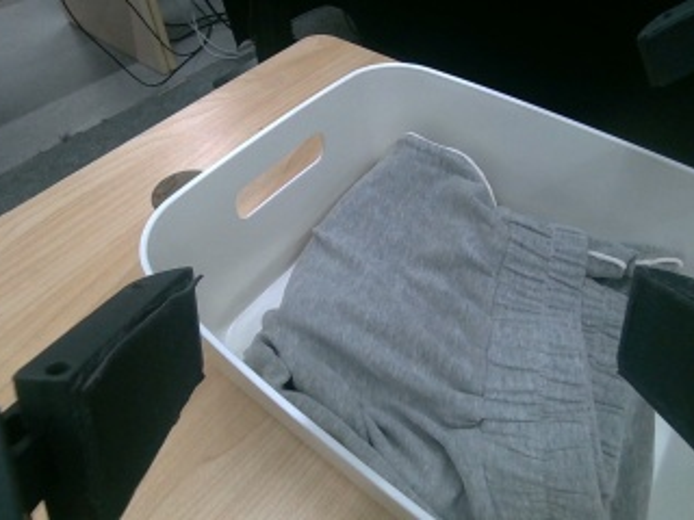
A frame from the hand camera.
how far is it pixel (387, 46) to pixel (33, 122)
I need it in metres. approx. 1.041 m
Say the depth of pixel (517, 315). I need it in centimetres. approx. 22.6 cm
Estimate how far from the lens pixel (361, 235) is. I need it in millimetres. approx. 277 mm
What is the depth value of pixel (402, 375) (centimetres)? approx. 21.2 cm
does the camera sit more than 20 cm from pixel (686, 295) no
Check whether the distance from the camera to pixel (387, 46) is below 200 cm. yes
